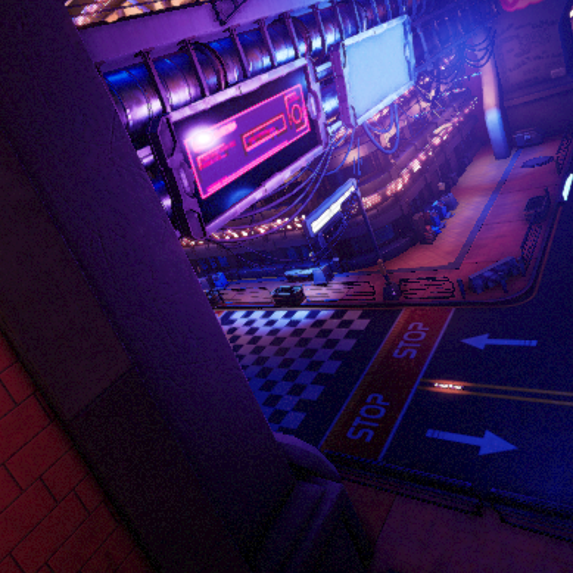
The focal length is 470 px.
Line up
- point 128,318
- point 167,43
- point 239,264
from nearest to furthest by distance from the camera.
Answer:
point 128,318, point 167,43, point 239,264

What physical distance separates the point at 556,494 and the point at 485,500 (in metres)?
1.87

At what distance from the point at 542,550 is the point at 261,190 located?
11.9 meters

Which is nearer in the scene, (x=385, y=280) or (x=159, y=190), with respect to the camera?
(x=159, y=190)

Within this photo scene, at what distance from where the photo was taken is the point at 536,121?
136ft

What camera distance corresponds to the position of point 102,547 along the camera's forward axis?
694 cm

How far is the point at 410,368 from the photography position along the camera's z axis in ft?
71.8

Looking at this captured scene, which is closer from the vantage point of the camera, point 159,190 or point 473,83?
point 159,190

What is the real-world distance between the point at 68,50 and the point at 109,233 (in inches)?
128

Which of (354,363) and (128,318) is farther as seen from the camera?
(354,363)

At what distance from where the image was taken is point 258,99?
12855 millimetres

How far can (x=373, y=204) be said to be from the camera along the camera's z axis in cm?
2982

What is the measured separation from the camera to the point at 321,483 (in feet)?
40.7

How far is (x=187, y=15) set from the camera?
36.7 feet

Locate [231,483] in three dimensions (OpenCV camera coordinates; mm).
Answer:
(-1210, 4118, 10241)

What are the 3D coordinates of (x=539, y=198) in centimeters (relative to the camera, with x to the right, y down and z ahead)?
(1516, -551, 3012)

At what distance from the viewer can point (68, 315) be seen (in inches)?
247

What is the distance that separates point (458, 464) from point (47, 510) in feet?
45.8

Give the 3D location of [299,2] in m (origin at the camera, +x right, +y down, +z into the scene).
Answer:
(0.41, -9.49, 15.11)

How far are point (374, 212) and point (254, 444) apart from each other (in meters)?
22.6

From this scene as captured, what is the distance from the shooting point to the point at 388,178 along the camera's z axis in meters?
30.4

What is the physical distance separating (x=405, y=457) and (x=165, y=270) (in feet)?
41.2

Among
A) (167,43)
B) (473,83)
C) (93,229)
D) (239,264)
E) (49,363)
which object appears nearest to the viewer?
(49,363)
